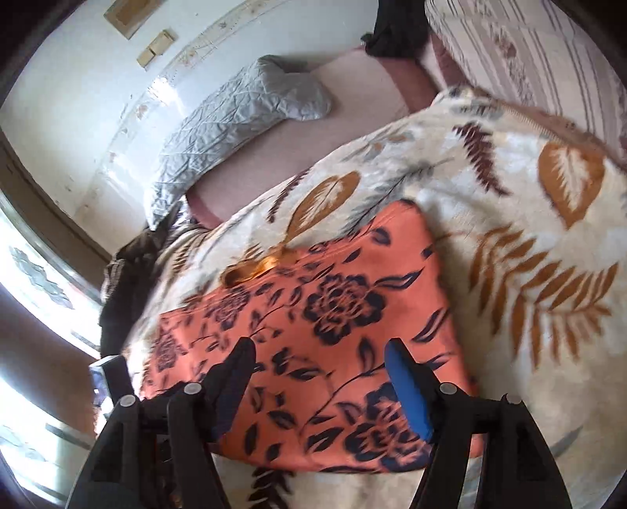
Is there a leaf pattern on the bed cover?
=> Yes, there is.
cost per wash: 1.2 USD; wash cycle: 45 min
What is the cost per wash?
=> The cost per wash is 1.2 USD.
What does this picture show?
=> A folded orange-red cloth with a dark floral print lies on a bed with a leaf-patterned cover, in front of a black gripper.
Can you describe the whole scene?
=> The view is tilted and looks across a bed covered in a cream fabric with brown and grey leaves. An orange-red cloth with dark flowers lies near the gripper's black fingers, one of which has a blue part. Pillows and some dark fabric are farther back, near a pale wall.
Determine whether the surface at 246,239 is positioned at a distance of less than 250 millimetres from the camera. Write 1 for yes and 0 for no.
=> 0
